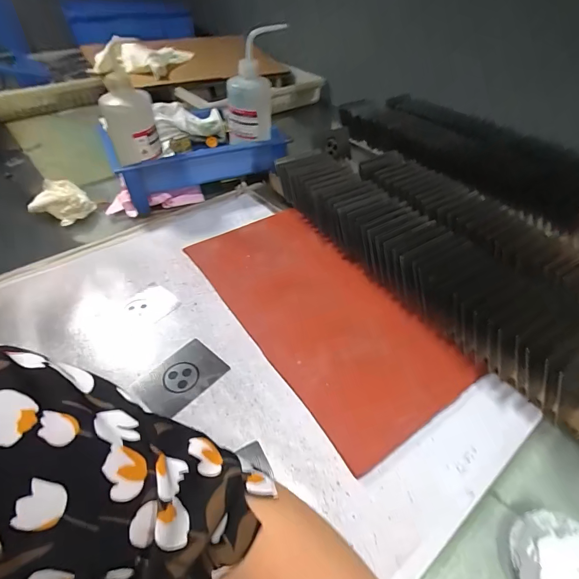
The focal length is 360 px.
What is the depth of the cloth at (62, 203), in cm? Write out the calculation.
Edge pixels: (44, 179), (93, 212)
True span ≈ 9.9 cm
Apparent span = √((93 − 44)² + (212 − 179)²) = 59 px
Distance = focal length × true span ÷ apparent span = 360 × 9.9 ÷ 59 = 60.4 cm
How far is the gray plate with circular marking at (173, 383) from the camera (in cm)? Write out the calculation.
Edge pixels: (145, 406), (212, 351)
True span ≈ 9.3 cm
Apparent span = √((212 − 145)² + (406 − 351)²) = 87 px
Distance = focal length × true span ÷ apparent span = 360 × 9.3 ÷ 87 = 38.5 cm
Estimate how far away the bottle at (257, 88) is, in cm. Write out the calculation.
Edge pixels: (261, 26), (243, 142)
True span ≈ 19.8 cm
Apparent span = √((261 − 243)² + (142 − 26)²) = 117 px
Distance = focal length × true span ÷ apparent span = 360 × 19.8 ÷ 117 = 60.9 cm
